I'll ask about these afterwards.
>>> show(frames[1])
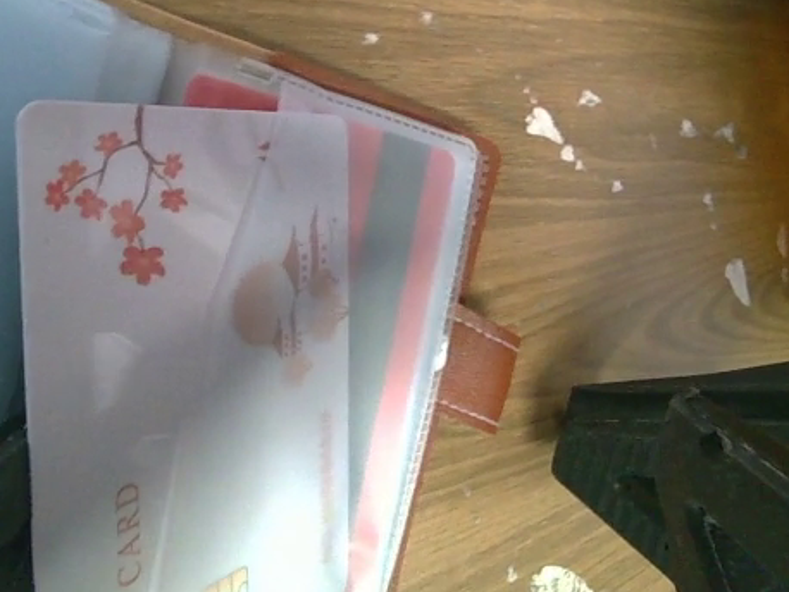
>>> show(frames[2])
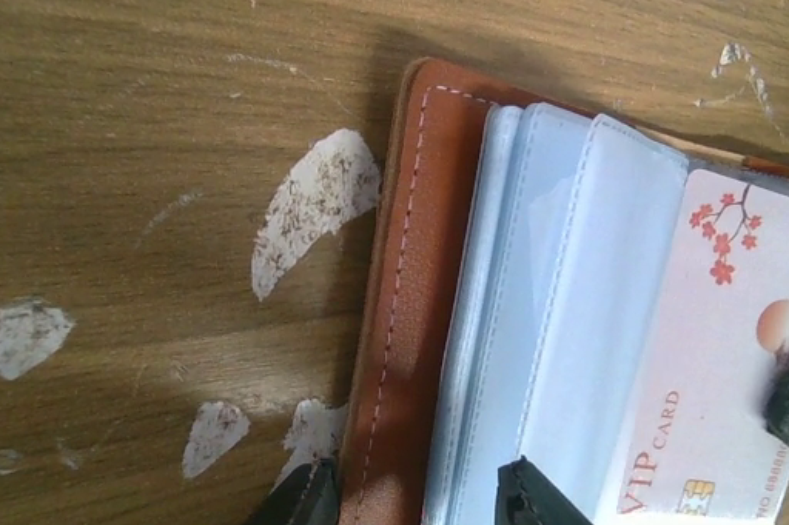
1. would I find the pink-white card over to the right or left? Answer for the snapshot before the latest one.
Left
